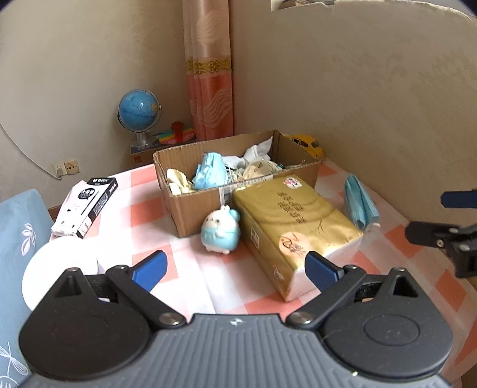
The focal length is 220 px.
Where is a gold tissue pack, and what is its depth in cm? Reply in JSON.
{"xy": [294, 224], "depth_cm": 21.6}
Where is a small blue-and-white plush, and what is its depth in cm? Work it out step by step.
Pixel: (220, 230)
Edge pixels: (216, 252), (225, 205)
Span in pixels = √((225 − 216)² + (252 − 205)²) = 48 px
Physical span ≈ 5.7 cm
Distance = focal length × physical span / span in pixels = 220 × 5.7 / 48 = 26.1 cm
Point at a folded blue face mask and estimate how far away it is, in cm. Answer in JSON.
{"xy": [359, 203], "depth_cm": 26.3}
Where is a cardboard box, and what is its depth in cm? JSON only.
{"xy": [191, 206], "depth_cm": 25.9}
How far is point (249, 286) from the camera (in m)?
0.227
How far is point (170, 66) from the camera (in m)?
0.990
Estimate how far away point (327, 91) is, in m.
0.405
